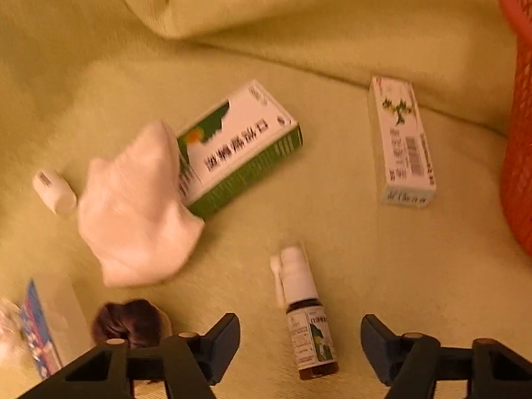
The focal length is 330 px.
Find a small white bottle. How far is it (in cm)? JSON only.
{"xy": [315, 356], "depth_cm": 17.7}
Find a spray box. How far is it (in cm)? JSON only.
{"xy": [403, 165], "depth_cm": 23.2}
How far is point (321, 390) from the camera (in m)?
0.195
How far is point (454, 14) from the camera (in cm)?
20.8
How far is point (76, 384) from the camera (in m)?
0.061
